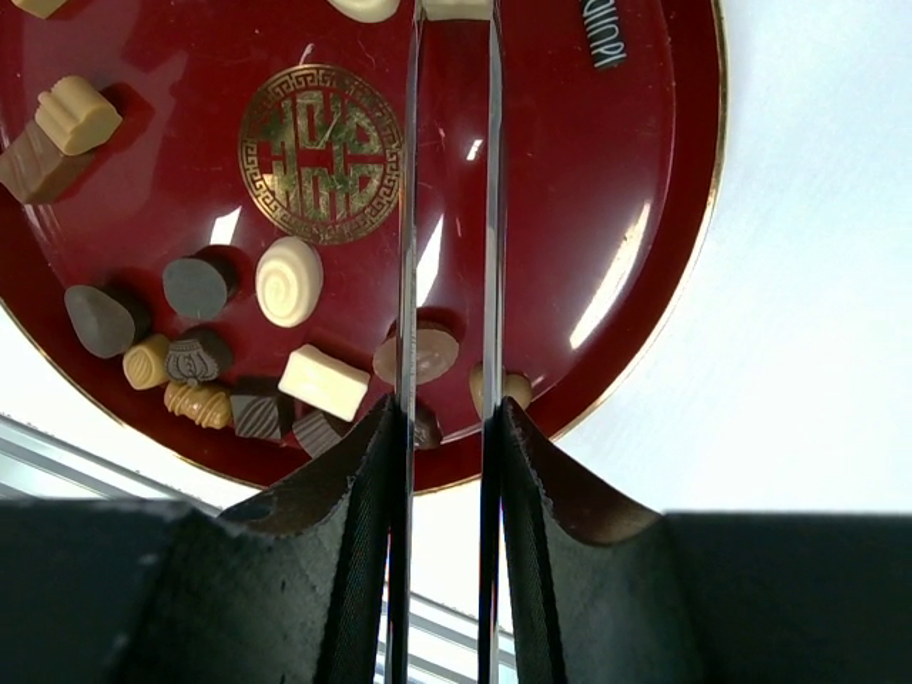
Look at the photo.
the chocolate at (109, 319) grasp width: 1.2 inches
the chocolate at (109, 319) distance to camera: 9.5 inches
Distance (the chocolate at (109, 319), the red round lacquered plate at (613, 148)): 8.8 inches
